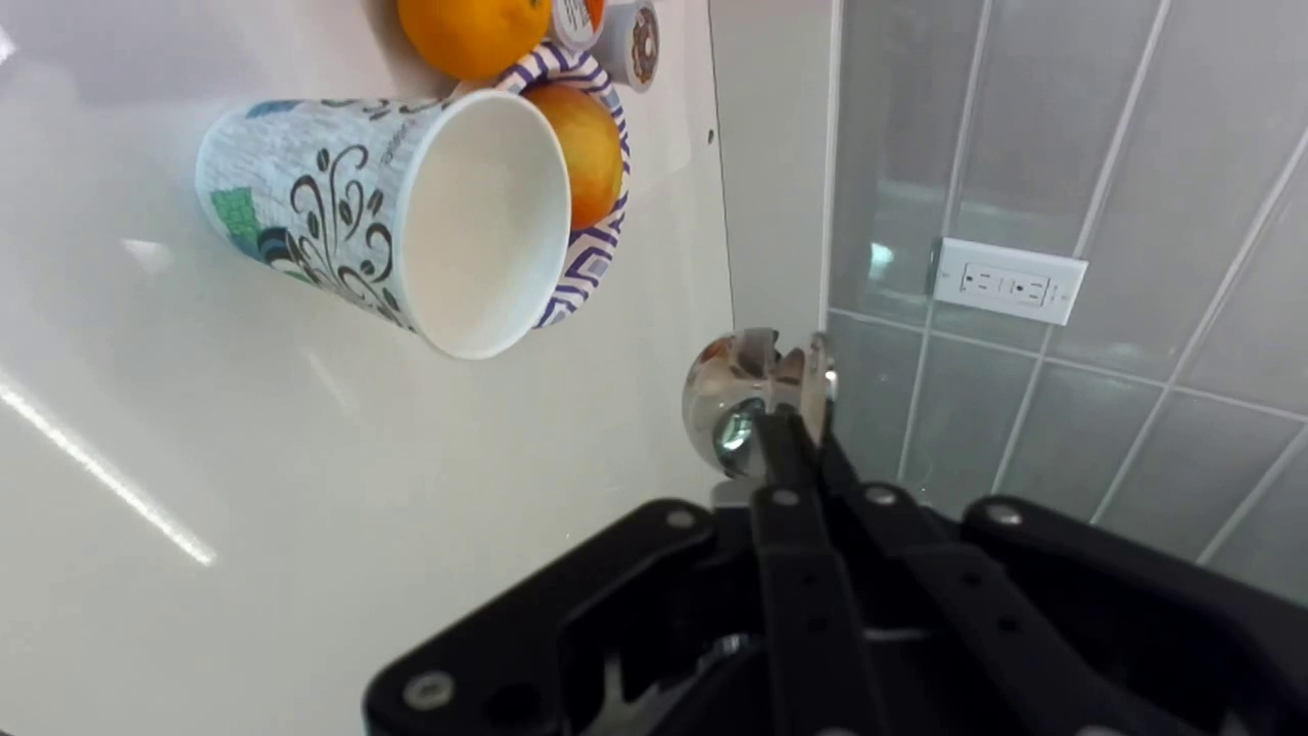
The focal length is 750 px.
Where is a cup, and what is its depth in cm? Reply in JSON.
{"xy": [396, 197], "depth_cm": 21.1}
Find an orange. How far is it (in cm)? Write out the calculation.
Location: (470, 34)
Edge pixels: (411, 40), (541, 40)
Apparent span = 541 - 411 = 130 px
Real span: about 5.5 cm
Depth = focal length * real span / apparent span = 750 * 5.5 / 130 = 31.7 cm
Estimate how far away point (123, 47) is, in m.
0.236
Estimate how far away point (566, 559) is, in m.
0.110
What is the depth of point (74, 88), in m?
0.227
